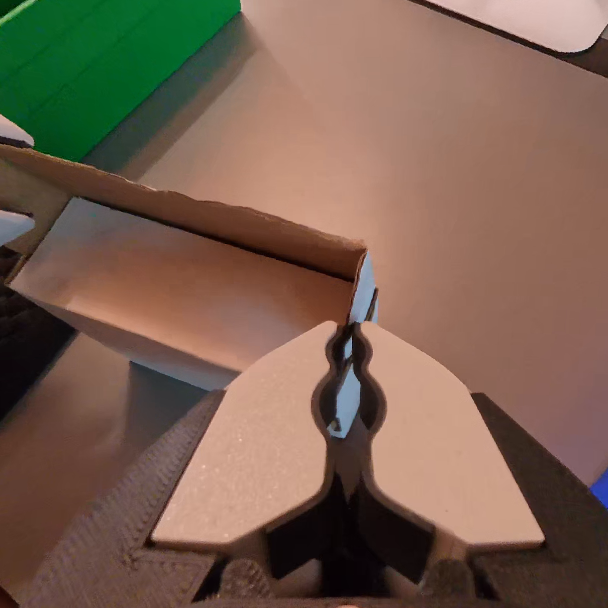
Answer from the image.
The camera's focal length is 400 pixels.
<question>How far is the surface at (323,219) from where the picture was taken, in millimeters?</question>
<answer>321 mm or so.</answer>
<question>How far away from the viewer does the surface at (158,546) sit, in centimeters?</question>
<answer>I'd say 6.2 cm.</answer>
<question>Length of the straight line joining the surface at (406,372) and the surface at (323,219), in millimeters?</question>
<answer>About 237 mm, straight-line.</answer>
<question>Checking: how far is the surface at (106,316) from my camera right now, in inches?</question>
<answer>About 6.9 in.</answer>
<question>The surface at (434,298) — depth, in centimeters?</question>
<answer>27.9 cm.</answer>
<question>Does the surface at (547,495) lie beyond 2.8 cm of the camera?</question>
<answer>Yes</answer>
